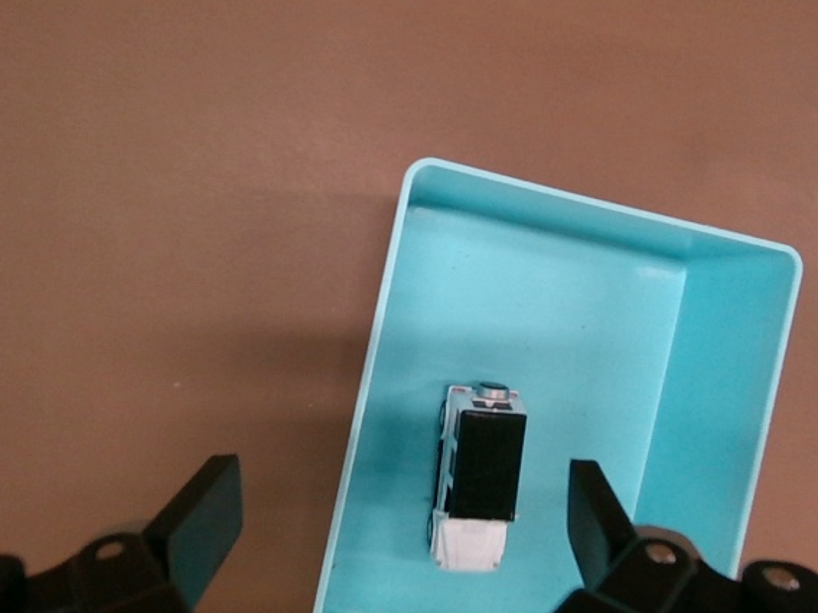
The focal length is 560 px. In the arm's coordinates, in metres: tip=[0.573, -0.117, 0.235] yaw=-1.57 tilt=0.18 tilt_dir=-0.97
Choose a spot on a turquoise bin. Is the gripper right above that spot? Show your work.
Turquoise bin: at (634, 325)
Where the gripper would land: (380, 354)
Gap right in the image ≈ 0.185 m
Gap up in the image ≈ 0.013 m
Image right, in the arm's axes = (cos(yaw), sin(yaw)) = (cos(-1.57), sin(-1.57)) = (0.001, -1.000)
Image up, in the arm's axes = (-sin(yaw), cos(yaw)) = (1.000, 0.001)
Move = gap right × image right + gap up × image up = 0.185 × (0.001, -1.000) + 0.013 × (1.000, 0.001) = (0.013, -0.185) m
New position = tip + move = (0.573, -0.117) + (0.013, -0.185) = (0.586, -0.302) m
Distance to move = √(0.013² + (-0.185)²) = 0.185 m
Lined up (within 0.02 m)? 0.185 ≥ 0.02, so no
